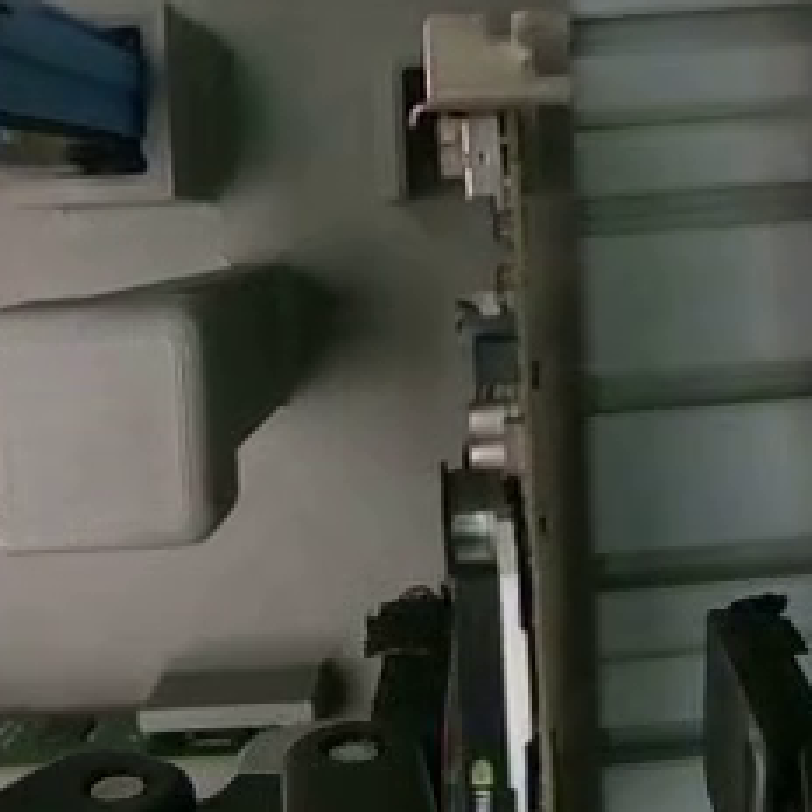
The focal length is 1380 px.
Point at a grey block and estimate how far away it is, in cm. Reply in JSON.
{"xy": [117, 404], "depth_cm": 15.9}
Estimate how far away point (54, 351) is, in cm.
16.0
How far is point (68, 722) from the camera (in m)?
0.293
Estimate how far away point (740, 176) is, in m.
0.305
